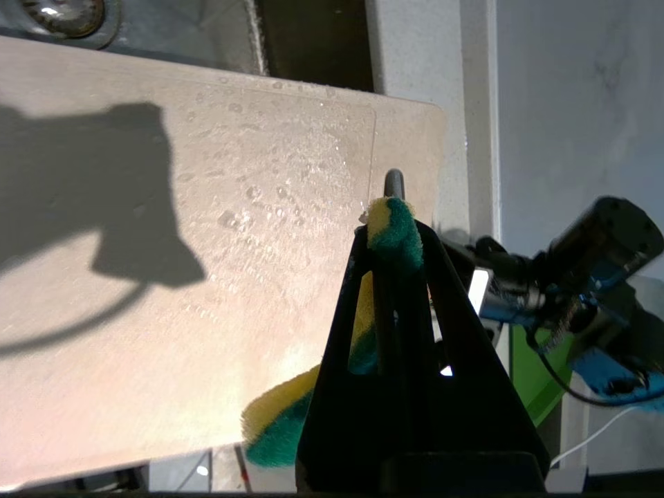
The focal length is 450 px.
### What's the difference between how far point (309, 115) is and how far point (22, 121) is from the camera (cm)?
6.6 cm more distance.

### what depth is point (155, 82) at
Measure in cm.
25.0 cm from the camera.

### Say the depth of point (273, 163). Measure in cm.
Point (273, 163) sits about 29.4 cm away.

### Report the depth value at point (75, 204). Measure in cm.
24.8 cm from the camera.

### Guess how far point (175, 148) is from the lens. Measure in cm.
26.5 cm from the camera.

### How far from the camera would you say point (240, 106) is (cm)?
Looks like 27.4 cm.

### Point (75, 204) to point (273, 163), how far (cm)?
About 11.4 cm.

